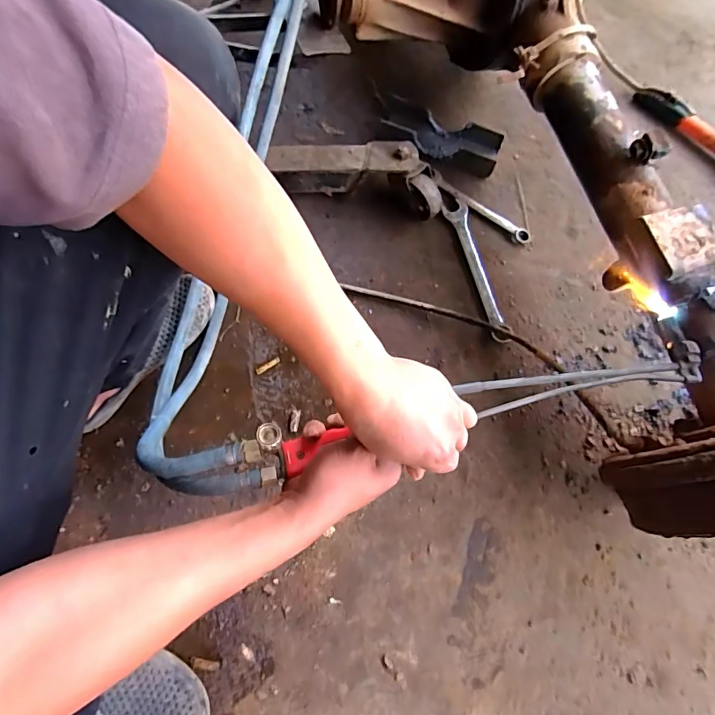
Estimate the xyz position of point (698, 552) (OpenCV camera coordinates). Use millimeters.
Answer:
(441, 251, 589)

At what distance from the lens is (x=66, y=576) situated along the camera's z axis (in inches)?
12.43

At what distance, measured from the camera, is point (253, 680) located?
55.1cm

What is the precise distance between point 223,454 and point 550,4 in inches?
27.14

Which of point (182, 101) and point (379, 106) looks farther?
point (379, 106)

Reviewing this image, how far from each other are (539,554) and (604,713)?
185 millimetres

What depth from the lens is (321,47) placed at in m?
0.694

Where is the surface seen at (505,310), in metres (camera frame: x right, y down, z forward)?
(0.229, -0.073, 0.708)

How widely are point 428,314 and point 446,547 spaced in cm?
32.9

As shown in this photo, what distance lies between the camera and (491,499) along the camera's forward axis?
61.7 cm

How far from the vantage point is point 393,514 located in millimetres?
604

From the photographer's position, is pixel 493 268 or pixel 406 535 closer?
pixel 406 535

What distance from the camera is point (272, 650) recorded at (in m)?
0.560

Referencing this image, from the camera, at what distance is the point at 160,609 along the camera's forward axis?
326 mm

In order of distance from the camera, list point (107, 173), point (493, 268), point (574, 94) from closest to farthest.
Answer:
point (107, 173), point (574, 94), point (493, 268)

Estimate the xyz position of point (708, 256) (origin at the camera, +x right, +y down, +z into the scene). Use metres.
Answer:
(0.383, -0.111, 0.496)

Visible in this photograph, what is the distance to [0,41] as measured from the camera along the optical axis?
171 millimetres

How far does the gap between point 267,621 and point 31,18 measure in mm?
605

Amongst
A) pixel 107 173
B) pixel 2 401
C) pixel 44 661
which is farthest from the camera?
pixel 2 401

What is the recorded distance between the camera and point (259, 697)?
0.543m

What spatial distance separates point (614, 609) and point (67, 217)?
27.83 inches

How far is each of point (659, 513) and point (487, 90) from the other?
724 mm

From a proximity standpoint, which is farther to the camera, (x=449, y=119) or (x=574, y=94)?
(x=449, y=119)
